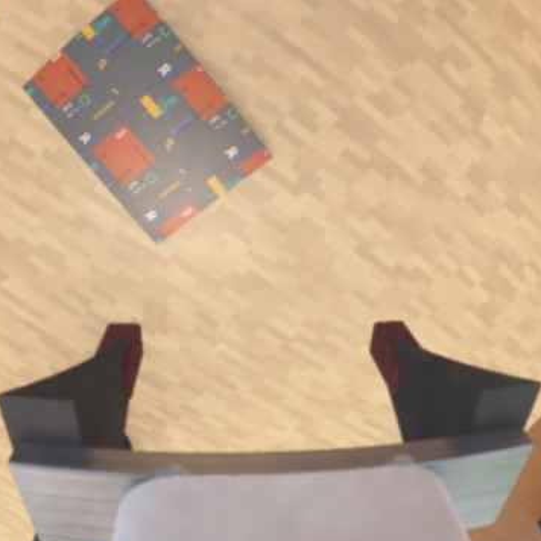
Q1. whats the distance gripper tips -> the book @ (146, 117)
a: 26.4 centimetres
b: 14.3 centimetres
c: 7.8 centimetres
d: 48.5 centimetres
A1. a

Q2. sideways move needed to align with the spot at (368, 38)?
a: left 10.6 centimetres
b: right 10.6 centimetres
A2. b

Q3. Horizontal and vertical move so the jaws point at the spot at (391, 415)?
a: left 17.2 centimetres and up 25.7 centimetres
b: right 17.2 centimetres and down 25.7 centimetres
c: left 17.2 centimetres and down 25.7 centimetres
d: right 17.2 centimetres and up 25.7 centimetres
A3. b

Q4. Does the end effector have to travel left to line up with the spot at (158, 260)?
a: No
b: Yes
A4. b

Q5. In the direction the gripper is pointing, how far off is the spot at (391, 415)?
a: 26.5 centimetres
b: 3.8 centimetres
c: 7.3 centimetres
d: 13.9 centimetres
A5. a

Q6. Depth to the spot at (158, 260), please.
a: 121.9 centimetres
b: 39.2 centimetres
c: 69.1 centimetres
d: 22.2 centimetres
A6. b

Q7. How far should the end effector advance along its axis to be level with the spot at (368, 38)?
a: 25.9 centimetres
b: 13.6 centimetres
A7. a

